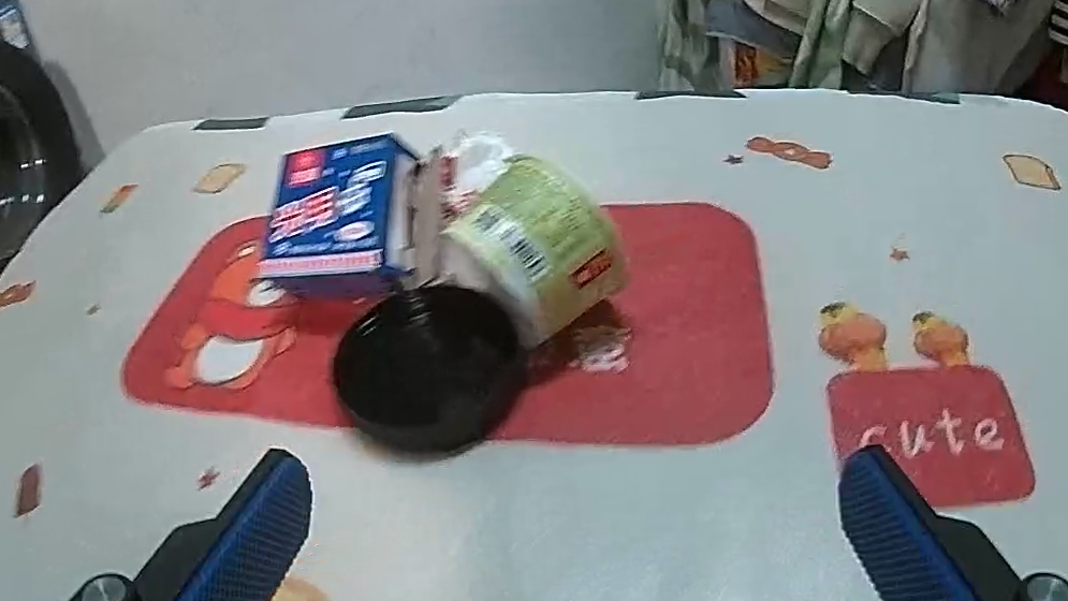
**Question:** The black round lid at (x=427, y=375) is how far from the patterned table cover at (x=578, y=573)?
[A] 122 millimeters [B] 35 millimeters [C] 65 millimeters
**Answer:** [A]

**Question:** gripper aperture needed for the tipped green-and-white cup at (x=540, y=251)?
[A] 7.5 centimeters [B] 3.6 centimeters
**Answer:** [A]

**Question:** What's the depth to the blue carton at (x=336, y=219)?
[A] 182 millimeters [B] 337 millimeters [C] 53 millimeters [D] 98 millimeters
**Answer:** [B]

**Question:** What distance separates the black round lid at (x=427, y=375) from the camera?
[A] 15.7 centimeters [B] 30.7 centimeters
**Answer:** [B]

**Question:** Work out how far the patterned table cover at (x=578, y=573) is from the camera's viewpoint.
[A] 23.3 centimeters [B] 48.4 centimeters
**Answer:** [A]

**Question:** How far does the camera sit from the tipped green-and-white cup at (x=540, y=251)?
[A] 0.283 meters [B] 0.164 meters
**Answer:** [A]

